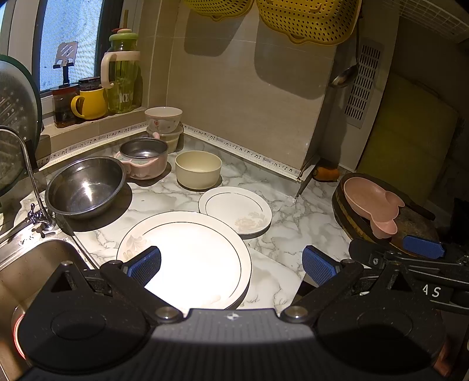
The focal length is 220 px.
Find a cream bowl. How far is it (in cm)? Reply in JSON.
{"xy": [194, 163], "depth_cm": 57.0}
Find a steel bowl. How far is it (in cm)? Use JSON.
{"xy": [83, 189], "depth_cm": 42.4}
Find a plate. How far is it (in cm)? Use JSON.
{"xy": [205, 259], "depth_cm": 33.7}
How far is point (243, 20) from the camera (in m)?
0.424
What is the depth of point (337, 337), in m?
0.045
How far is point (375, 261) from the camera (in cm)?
14.0
